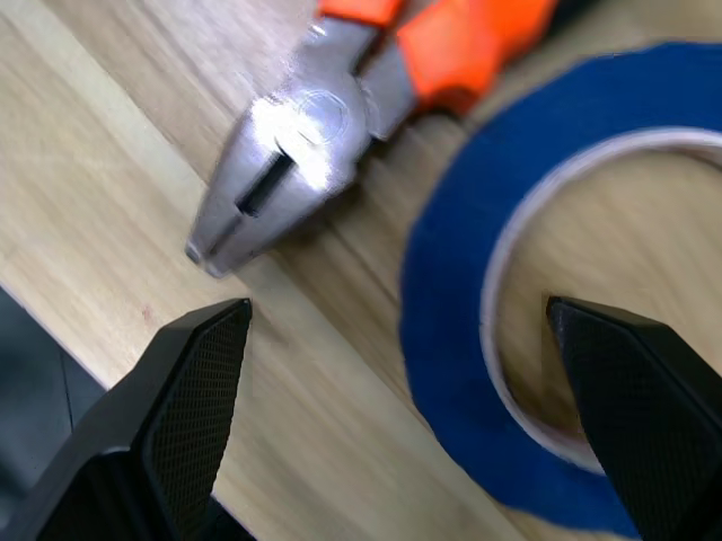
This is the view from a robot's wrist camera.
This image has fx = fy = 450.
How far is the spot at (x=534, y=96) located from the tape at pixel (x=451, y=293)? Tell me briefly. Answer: 0.048 meters
